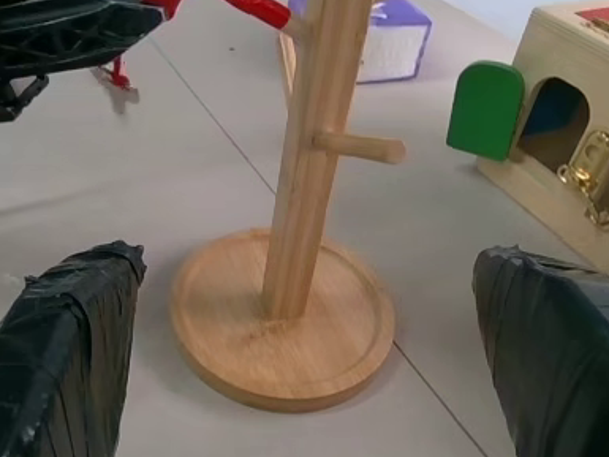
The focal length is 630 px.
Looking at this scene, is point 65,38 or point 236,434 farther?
point 236,434

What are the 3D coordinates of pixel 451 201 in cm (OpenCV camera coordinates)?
(10.9, -2.0, 48.2)

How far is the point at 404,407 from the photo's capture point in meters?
0.332

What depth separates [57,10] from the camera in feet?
0.778

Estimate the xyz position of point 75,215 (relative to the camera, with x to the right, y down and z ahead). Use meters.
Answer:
(-0.150, -0.008, 0.394)

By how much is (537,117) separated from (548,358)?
0.425 metres

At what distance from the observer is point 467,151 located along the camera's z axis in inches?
19.19

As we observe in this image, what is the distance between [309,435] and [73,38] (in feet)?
0.696

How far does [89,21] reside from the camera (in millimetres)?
234

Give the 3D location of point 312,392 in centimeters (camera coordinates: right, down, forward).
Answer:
(0.3, 8.2, 31.5)

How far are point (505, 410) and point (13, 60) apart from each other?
227mm

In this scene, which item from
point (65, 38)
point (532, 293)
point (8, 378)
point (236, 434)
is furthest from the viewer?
point (236, 434)

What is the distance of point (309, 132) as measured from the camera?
0.890 feet

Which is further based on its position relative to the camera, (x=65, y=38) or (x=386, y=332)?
(x=386, y=332)

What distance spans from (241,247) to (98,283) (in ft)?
0.995

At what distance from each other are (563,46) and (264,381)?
0.290 metres

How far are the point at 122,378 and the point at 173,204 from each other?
1.105 ft

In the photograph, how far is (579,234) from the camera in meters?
0.450

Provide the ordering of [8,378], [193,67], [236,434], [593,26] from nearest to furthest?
[8,378] → [236,434] → [593,26] → [193,67]

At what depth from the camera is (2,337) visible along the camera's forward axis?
65 millimetres

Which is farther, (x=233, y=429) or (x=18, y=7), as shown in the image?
(x=233, y=429)

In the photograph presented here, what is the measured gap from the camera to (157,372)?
319 mm

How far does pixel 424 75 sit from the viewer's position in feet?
2.083
